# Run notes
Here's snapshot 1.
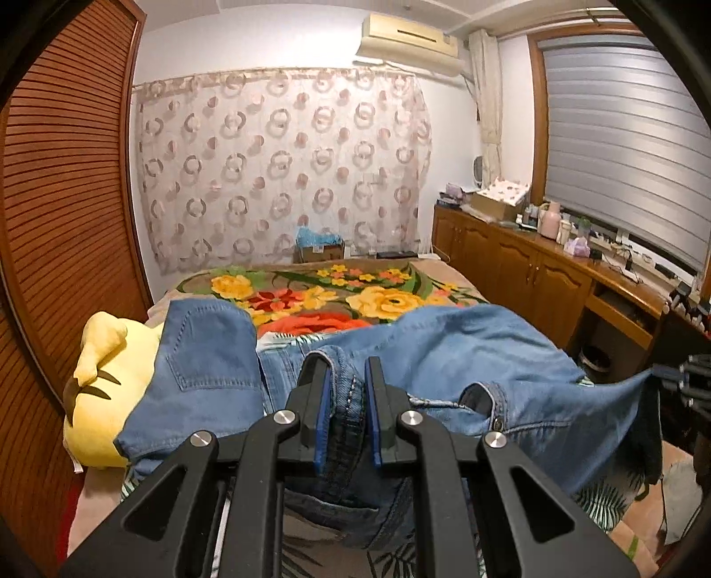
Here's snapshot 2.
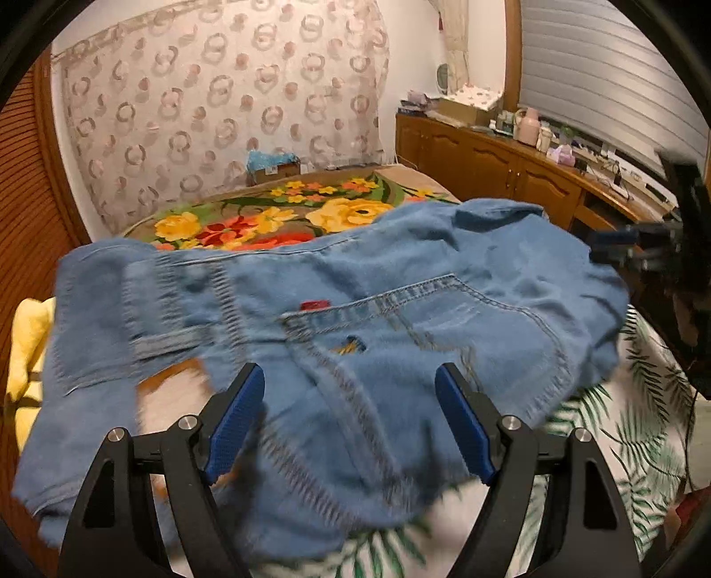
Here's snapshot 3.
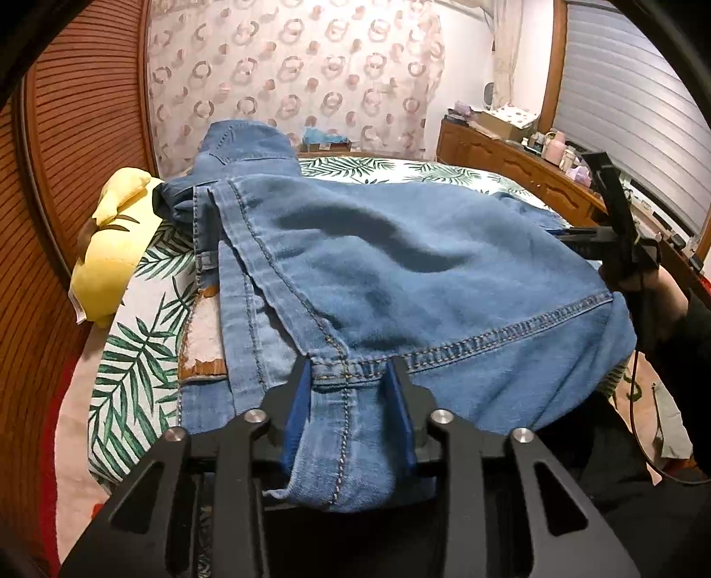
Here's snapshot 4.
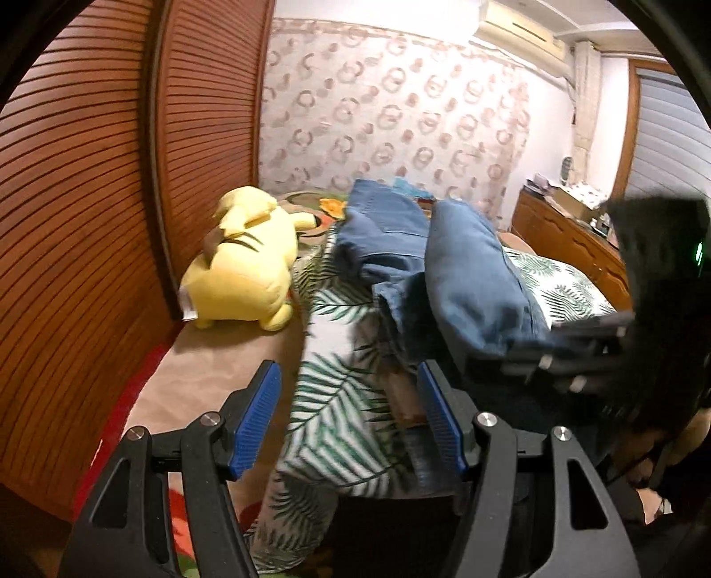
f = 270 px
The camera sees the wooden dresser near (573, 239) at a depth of 1.43 metres.
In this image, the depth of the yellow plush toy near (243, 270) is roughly 0.49 metres.
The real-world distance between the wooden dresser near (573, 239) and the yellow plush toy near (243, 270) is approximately 2.05 metres.
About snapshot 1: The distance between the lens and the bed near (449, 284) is 1.33 metres.
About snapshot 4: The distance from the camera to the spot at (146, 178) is 0.46 metres.
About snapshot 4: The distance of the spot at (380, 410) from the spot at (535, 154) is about 2.65 metres.
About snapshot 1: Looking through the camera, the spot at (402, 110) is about 1.75 metres away.
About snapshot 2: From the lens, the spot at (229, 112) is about 1.33 metres away.
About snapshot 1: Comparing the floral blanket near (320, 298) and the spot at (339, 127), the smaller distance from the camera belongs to the floral blanket near (320, 298).
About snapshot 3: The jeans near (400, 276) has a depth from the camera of 0.15 metres.
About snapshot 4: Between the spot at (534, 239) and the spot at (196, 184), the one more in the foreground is the spot at (196, 184).
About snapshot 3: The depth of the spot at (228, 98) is 1.47 metres.
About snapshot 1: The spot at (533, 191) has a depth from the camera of 1.54 metres.
